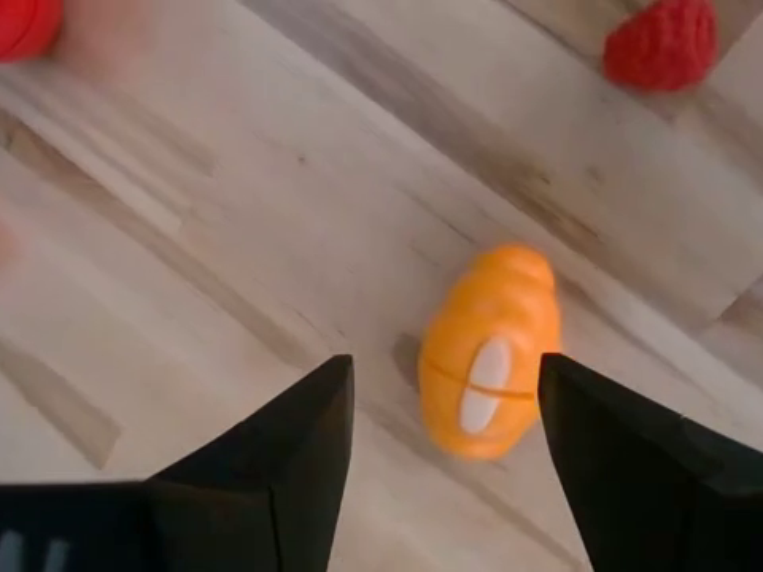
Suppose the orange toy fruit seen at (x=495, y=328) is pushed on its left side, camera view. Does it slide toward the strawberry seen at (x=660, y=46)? yes
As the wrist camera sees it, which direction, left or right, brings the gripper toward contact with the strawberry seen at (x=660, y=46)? right
